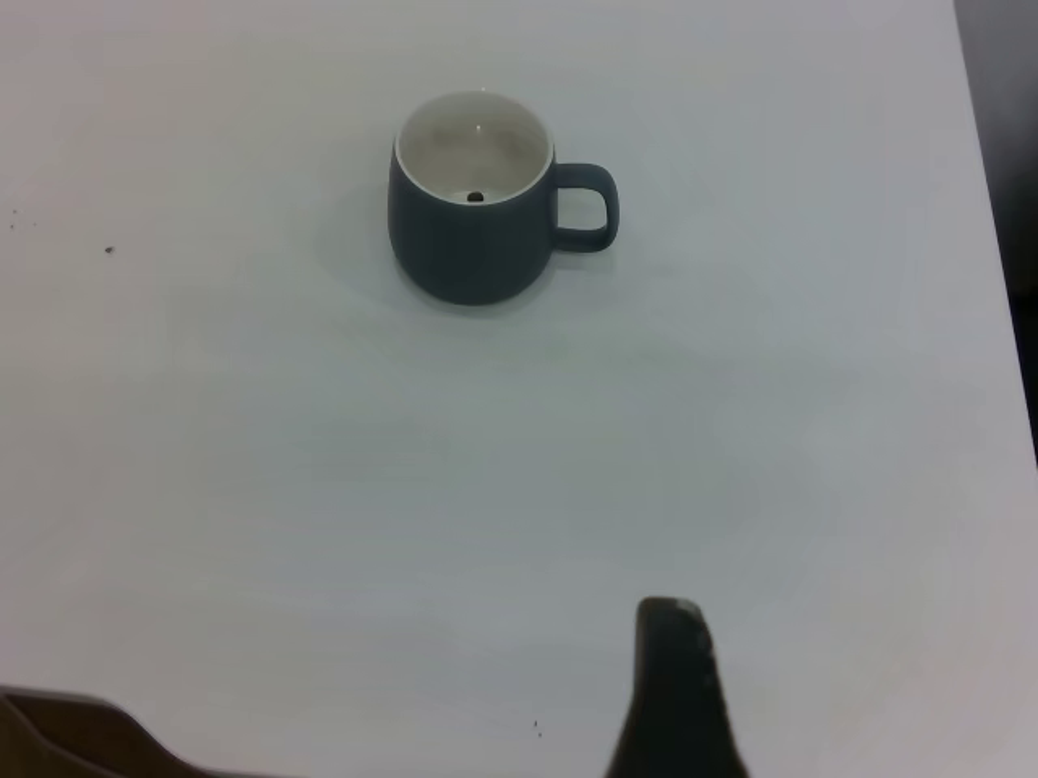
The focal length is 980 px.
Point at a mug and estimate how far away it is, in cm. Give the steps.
Position in the image: (477, 179)
Opposite edges: (441, 97), (535, 278)
Size in pixels = sqrt((535 - 441)^2 + (278 - 97)^2) = 204 px
Physical size: about 11.1 cm
Depth = focal length * physical size / size in pixels = 980 * 11.1 / 204 = 53.3 cm
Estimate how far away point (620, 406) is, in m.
0.530
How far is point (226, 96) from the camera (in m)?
0.631
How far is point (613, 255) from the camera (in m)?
0.578
